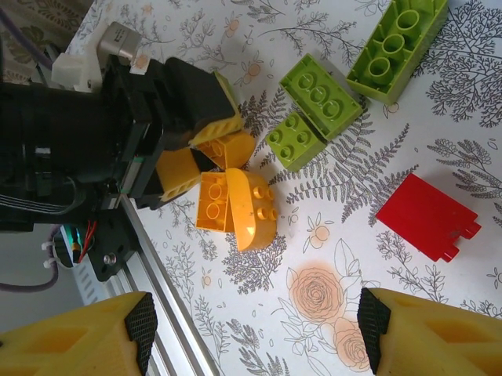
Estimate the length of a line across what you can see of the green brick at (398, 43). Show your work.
Actual size ≈ 3.4 cm
Edges: (375, 30), (420, 57)
Size in pixels = sqrt((420 - 375)^2 + (57 - 30)^2) = 52 px
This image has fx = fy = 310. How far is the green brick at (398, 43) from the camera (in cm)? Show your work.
Distance from the camera = focal length * actual size / size in pixels = 310 * 3.4 / 52 = 20.3 cm
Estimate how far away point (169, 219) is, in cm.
30.6
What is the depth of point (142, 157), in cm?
18.0
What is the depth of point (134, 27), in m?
0.381
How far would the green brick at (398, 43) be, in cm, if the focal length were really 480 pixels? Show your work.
Distance from the camera = focal length * actual size / size in pixels = 480 * 3.4 / 52 = 31.4 cm
